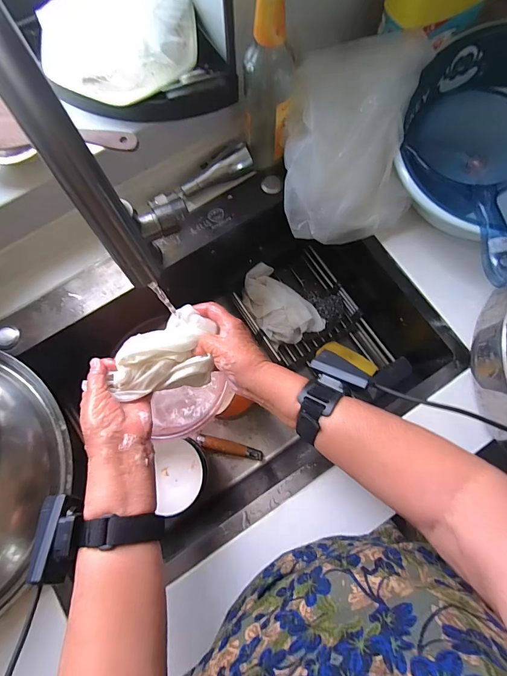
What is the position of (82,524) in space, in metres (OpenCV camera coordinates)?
(-0.151, 0.166, 0.308)

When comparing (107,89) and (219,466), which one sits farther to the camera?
(219,466)

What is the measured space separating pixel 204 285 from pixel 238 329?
0.28 meters

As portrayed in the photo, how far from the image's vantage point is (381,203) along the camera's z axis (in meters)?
0.49

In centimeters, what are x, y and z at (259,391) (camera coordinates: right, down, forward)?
(0.6, 5.6, 36.6)

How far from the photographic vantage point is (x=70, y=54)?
434 mm

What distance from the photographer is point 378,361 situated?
66.8 cm

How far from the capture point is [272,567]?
352 mm

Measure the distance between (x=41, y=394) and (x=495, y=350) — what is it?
576 mm

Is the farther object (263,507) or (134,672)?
(263,507)

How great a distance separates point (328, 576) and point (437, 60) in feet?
2.07

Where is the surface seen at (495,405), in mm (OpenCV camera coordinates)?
(291, 82, 418)

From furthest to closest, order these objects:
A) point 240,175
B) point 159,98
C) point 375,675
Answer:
point 240,175 > point 159,98 > point 375,675

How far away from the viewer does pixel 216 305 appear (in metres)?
0.42

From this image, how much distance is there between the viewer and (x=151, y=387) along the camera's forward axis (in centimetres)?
40.9

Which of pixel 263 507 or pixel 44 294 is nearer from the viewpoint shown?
pixel 263 507

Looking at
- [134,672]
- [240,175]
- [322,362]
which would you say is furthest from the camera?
[240,175]

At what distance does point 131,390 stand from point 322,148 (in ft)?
1.27

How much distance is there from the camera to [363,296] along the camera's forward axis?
0.64 meters

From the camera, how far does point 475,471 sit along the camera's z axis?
27.2 centimetres

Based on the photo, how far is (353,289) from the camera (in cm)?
64.8

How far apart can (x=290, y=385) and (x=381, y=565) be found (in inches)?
6.45

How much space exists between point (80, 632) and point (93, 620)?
0.039 ft
